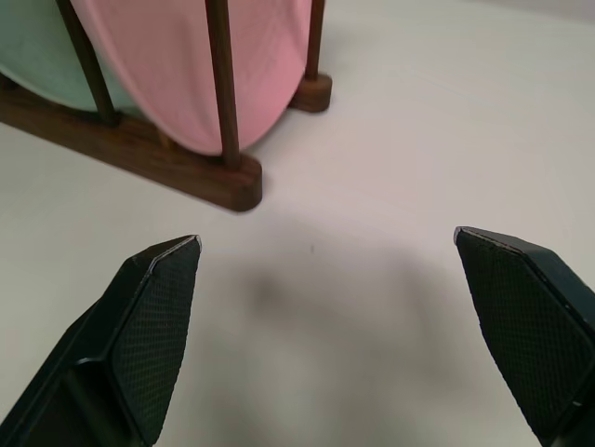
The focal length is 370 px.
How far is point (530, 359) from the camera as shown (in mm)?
70

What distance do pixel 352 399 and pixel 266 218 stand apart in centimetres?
9.3

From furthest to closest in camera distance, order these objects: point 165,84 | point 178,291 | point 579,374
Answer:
point 165,84
point 178,291
point 579,374

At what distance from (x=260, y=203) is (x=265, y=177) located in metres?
0.02

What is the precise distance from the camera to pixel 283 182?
0.20 m

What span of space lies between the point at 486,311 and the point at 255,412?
0.250 feet

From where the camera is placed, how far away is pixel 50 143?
21.6 centimetres

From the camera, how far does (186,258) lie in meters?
0.09

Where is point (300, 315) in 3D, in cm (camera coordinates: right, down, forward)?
(0.3, 3.7, 14.7)

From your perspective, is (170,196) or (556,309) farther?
(170,196)

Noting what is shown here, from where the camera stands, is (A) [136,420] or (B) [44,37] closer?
(A) [136,420]

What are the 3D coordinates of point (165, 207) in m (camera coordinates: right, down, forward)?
(-0.065, -0.008, 0.187)

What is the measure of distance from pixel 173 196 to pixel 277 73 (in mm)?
97

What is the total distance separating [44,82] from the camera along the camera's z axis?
0.17 meters

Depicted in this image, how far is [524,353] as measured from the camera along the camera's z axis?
0.236ft

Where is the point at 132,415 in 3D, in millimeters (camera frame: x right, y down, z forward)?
(-27, 33, 62)

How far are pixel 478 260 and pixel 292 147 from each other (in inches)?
5.93

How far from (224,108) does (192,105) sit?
1.4 cm

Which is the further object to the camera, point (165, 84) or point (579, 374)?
point (165, 84)

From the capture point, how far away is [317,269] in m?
0.16

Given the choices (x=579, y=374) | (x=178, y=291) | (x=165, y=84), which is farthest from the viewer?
(x=165, y=84)

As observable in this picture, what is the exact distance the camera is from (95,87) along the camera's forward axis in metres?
0.18

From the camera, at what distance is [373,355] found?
134mm
